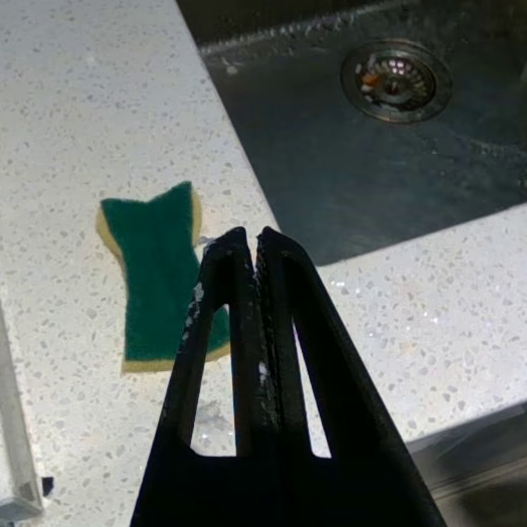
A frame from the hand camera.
Which side is the sponge on compared to the round drain in the image, right or left?
Options: left | right

left

Which direction in the image, down or up, should the round drain be moved toward the sponge?
Options: up | down

down

Would getting the sponge to the round drain involve moving it closer to the camera or farther from the camera?
Options: farther | closer

farther

Check this for me: is the round drain wider than 20 centimetres?
Options: Yes | No

No

